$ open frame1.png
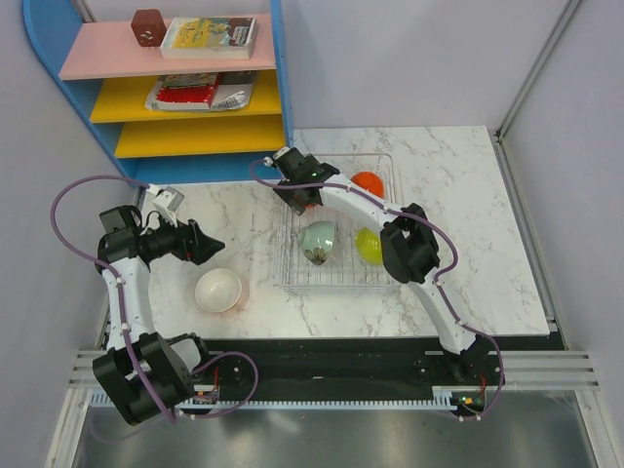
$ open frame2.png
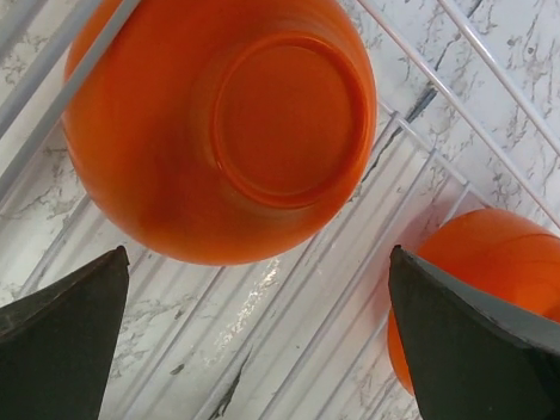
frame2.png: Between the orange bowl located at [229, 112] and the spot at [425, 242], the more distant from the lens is the spot at [425, 242].
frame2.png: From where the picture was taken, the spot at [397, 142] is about 24 centimetres away.
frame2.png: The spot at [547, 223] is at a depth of 31 centimetres.
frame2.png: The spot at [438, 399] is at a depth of 11 centimetres.
